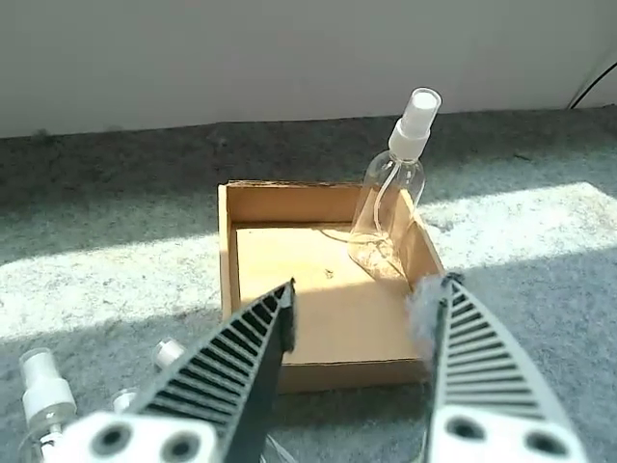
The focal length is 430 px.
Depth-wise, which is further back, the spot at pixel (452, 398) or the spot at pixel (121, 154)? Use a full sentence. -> Comparing the spot at pixel (452, 398) with the spot at pixel (121, 154), the object at greater depth is the spot at pixel (121, 154).
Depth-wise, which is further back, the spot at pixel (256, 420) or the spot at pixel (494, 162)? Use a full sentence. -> Comparing the spot at pixel (256, 420) with the spot at pixel (494, 162), the object at greater depth is the spot at pixel (494, 162).
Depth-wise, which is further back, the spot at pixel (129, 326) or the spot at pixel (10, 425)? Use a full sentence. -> Comparing the spot at pixel (129, 326) with the spot at pixel (10, 425), the object at greater depth is the spot at pixel (129, 326).
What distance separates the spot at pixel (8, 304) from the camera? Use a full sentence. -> In camera coordinates, the spot at pixel (8, 304) has a depth of 285 mm.
